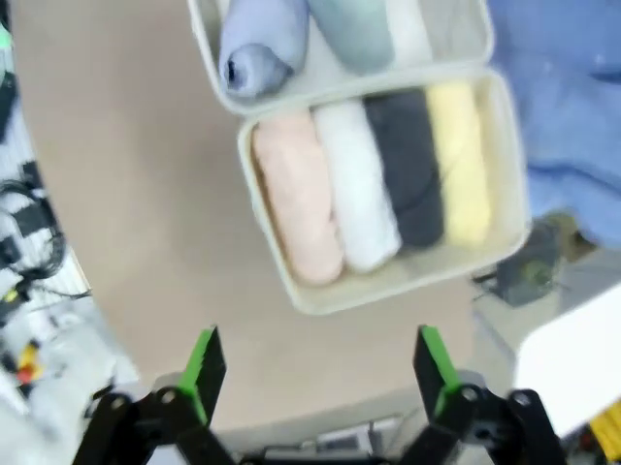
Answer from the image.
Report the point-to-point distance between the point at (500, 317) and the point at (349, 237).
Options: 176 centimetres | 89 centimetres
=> 176 centimetres
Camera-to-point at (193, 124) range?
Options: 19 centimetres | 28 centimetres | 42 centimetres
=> 42 centimetres
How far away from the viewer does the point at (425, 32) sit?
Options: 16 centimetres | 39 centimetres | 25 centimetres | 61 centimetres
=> 39 centimetres
